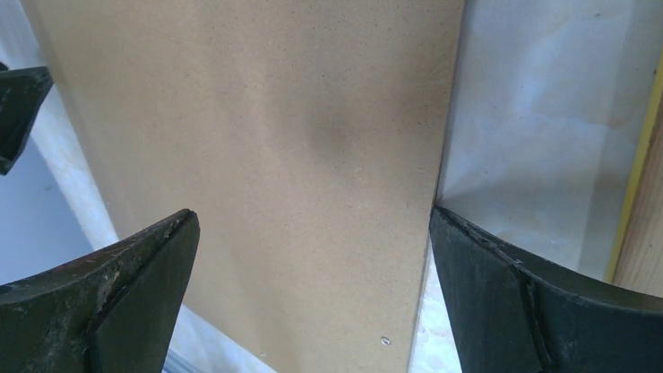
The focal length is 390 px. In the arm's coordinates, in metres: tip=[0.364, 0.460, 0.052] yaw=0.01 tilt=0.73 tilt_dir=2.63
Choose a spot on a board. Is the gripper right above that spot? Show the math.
Board: at (253, 59)
Spot straight below the gripper: (348, 186)
Gap right in the picture: about -0.048 m
Gap up in the picture: about 0.046 m
Picture right, in the arm's axes = (cos(yaw), sin(yaw)) = (cos(0.01), sin(0.01)) = (1.000, 0.010)
Picture up, in the arm's axes = (-sin(yaw), cos(yaw)) = (-0.010, 1.000)
Move = gap right * picture right + gap up * picture up = -0.048 * (1.000, 0.010) + 0.046 * (-0.010, 1.000) = (-0.048, 0.046) m
Target = tip + move = (0.364, 0.460) + (-0.048, 0.046) = (0.316, 0.506) m
Distance to move = sqrt((-0.048)^2 + 0.046^2) = 0.066 m
Lined up (within 0.02 m)? 0.066 >= 0.02, so no
